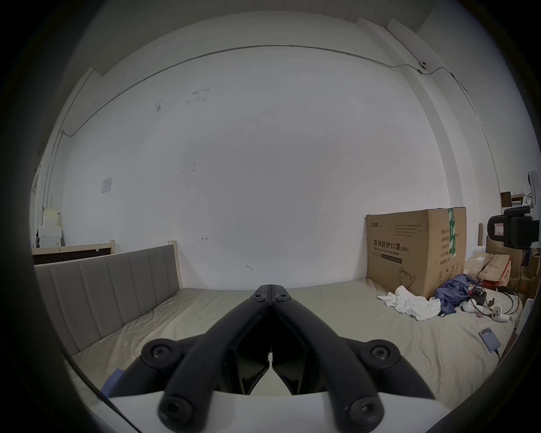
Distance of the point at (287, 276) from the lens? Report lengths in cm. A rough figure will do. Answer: 111 cm.
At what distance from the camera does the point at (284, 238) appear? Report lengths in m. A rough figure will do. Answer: 1.13 m.
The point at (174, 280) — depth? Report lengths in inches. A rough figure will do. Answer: 40 in.
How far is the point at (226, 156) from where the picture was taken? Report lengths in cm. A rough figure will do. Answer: 116 cm.
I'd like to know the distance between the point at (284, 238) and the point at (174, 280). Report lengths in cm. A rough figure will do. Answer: 90 cm.
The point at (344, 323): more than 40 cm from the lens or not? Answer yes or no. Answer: Yes.
